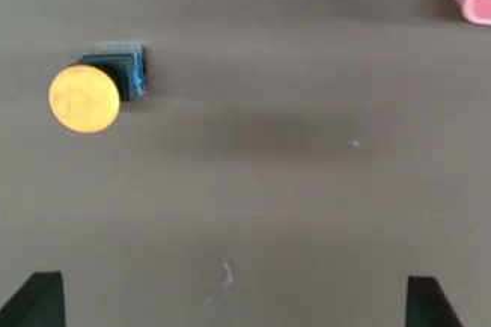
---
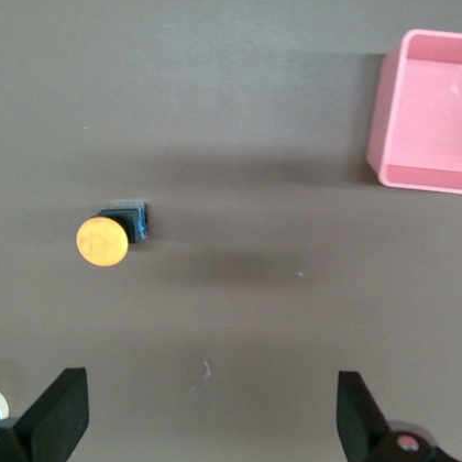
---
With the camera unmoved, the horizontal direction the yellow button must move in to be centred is right.
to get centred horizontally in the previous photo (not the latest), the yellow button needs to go right.
